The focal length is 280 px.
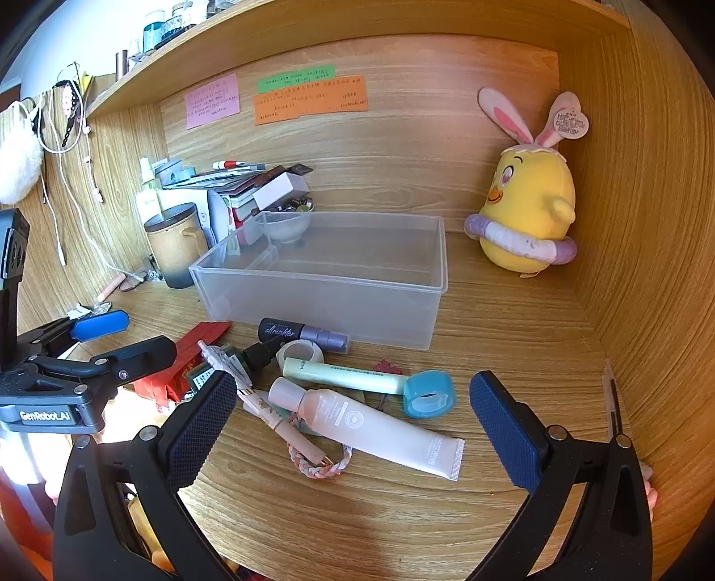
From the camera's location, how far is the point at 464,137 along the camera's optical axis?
35.7cm

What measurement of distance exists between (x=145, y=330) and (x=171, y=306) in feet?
0.18

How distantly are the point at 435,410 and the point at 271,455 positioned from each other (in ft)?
0.41

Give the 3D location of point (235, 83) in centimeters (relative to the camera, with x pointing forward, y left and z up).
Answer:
(36.8, 22.0, 40.0)

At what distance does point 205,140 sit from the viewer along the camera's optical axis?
452mm

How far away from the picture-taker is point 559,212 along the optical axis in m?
0.21

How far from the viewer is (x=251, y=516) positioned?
13.4 centimetres

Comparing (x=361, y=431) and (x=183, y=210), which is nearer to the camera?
(x=361, y=431)

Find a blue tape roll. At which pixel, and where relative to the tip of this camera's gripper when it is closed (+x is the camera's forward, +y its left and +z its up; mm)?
(429,393), offset (49, -52, -30)

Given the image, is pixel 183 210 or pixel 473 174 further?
pixel 473 174

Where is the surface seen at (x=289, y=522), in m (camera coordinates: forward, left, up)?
(0.132, 0.041, -0.147)

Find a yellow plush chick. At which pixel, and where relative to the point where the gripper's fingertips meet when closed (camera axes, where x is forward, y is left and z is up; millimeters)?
[527, 210], offset (133, -200, 136)

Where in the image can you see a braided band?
[318,471]

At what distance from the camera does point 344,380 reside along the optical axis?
20.2 centimetres

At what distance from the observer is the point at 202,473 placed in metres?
0.16

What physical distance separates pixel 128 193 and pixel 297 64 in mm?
417

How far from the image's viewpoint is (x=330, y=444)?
182 millimetres

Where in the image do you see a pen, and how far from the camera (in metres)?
[254, 399], 0.179 metres

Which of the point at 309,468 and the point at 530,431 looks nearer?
the point at 530,431

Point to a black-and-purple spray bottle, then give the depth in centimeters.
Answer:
[294,332], 25.1 centimeters

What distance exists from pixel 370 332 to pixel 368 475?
5.09 inches

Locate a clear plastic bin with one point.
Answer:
(321,299)

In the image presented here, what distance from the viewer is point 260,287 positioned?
0.25 metres
